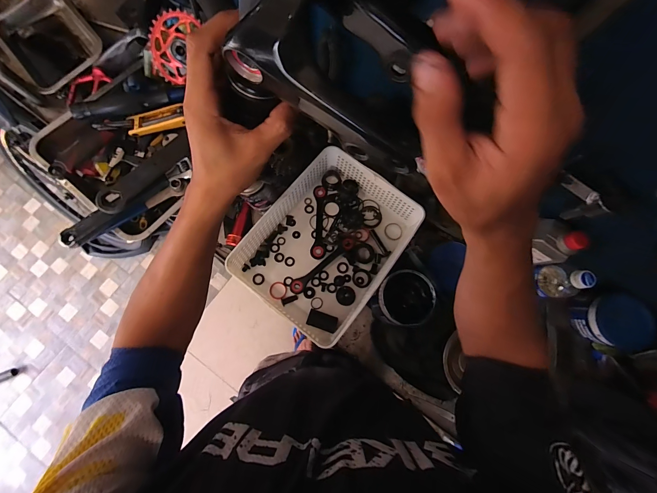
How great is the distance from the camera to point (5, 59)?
0.721 metres

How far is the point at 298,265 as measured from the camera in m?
0.621

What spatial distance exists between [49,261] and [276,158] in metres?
1.544

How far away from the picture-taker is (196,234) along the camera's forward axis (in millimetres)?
305

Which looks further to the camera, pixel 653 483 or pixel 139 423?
pixel 653 483

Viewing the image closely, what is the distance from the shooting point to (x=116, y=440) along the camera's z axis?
0.251 metres

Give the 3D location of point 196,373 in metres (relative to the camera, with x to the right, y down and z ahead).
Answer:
(-0.670, 0.643, 1.533)

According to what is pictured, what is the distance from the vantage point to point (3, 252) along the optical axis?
1.473 metres

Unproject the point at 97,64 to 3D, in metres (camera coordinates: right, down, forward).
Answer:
(-0.521, -0.410, 0.683)

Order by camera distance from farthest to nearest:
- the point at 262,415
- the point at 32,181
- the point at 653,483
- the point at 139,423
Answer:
the point at 32,181, the point at 653,483, the point at 262,415, the point at 139,423

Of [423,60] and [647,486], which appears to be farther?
[647,486]

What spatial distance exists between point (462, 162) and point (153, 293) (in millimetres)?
325

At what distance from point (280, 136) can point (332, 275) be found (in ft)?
1.300

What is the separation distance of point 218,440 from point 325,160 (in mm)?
518

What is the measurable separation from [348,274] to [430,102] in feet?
1.563

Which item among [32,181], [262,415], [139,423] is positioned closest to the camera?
[139,423]

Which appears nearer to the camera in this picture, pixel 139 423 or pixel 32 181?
pixel 139 423

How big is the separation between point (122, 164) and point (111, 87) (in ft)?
0.552

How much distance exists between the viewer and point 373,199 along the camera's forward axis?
0.661 metres

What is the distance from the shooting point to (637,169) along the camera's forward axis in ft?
1.290

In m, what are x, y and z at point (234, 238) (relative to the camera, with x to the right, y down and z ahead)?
(-0.194, -0.017, 0.624)

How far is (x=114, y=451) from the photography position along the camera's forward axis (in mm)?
247

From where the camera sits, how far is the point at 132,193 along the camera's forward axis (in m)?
0.533
